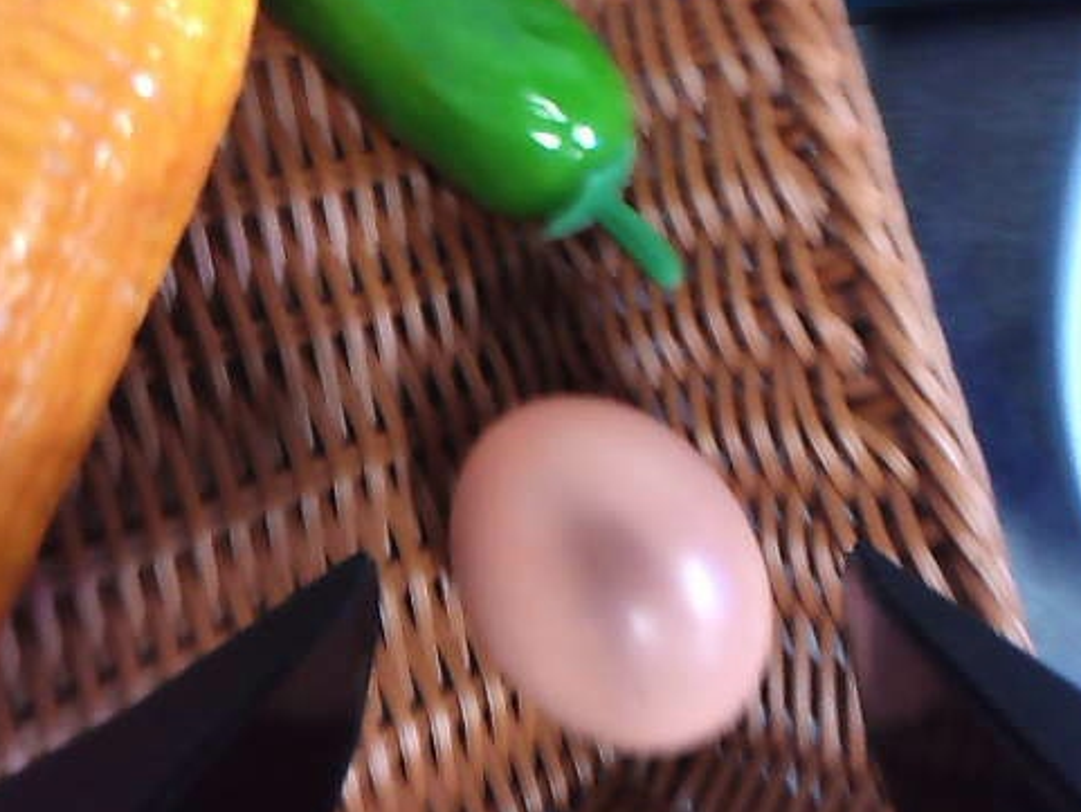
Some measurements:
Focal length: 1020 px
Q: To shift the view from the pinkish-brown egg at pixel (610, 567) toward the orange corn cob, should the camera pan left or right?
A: left
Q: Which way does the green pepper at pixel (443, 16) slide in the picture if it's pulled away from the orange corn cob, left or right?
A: right
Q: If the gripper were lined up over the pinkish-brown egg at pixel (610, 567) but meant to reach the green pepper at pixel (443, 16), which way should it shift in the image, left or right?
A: left
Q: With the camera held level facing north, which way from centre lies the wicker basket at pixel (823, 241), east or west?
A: east
